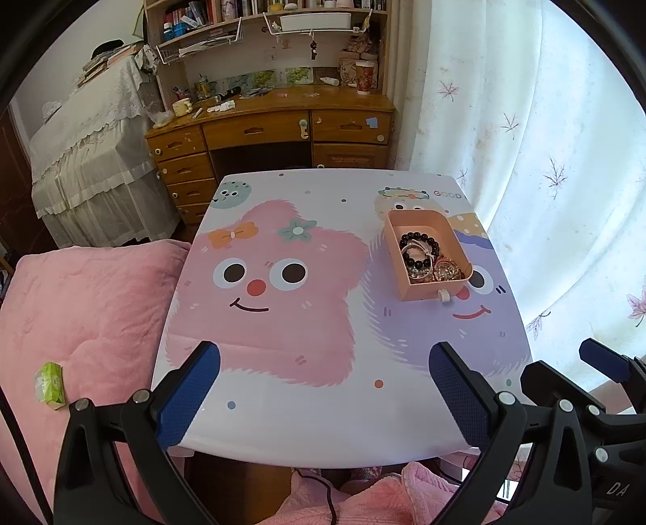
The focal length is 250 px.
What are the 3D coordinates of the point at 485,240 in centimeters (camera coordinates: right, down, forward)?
(37.7, -7.5, 47.8)

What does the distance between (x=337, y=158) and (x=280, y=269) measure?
31.37 inches

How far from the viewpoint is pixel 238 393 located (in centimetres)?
32.0

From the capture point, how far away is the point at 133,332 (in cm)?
52.3

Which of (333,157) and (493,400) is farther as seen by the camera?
(333,157)

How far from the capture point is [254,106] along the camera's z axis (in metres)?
0.871

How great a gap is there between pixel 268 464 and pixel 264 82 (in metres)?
1.679

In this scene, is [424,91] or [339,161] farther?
[339,161]

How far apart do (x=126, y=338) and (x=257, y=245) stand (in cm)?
46.9

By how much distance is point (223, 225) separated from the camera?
0.521 metres

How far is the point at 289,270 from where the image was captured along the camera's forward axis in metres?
0.444

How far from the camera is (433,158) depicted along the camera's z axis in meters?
0.654

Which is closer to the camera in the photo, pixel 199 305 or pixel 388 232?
pixel 199 305

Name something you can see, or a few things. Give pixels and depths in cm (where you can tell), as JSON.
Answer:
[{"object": "pink quilt", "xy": [81, 315]}, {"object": "wooden desk", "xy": [275, 121], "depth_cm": 89.2}, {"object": "green packet", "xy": [51, 386]}, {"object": "cartoon-print table", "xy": [323, 420], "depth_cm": 29.8}, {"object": "white curtain", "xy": [545, 162]}, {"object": "black cable", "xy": [329, 501]}]

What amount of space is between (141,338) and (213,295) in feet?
1.110

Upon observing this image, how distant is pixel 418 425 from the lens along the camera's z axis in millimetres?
284

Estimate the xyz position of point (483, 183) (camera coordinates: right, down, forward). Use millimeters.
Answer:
(387, -216, 475)

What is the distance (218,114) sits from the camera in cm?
85.4
